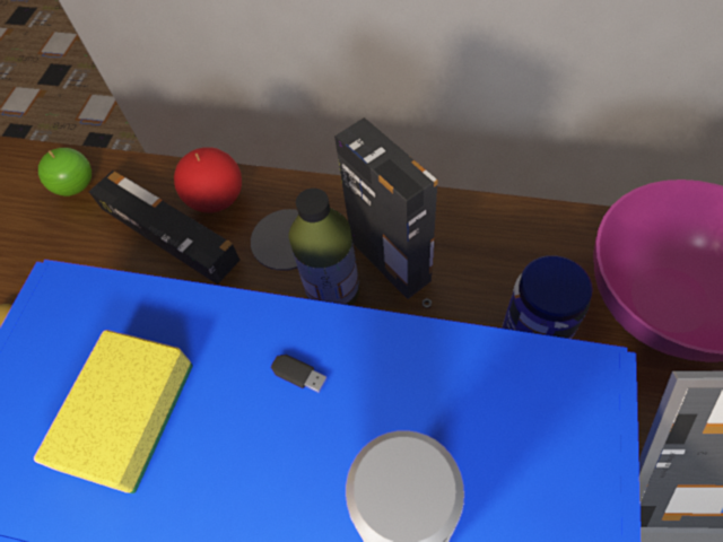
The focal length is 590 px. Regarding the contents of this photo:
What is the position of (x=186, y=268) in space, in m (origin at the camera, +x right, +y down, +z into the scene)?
(-0.210, -0.003, 0.705)

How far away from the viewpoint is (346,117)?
1133 millimetres

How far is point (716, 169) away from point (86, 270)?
41.35 inches

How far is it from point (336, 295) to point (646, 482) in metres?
0.331

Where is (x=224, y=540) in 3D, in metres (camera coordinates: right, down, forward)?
(-0.089, 0.174, 0.379)

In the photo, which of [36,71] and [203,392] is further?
[36,71]

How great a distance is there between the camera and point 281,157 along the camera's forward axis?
4.188ft

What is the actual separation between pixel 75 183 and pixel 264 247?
0.263m

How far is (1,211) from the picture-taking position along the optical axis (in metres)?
0.771

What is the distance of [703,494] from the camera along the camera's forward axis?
475 millimetres

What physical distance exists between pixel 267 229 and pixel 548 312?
0.358 m

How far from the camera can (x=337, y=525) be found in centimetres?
37.9

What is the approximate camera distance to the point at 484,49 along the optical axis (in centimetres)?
93.7

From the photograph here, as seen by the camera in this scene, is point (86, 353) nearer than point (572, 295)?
Yes

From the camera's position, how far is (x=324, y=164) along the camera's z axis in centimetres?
126.7

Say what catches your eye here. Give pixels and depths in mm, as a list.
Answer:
- sponge (116, 411): 395 mm
- box (166, 227): 691 mm
- can (404, 489): 260 mm

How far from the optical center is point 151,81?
115.6 centimetres

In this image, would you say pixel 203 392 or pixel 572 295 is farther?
pixel 572 295
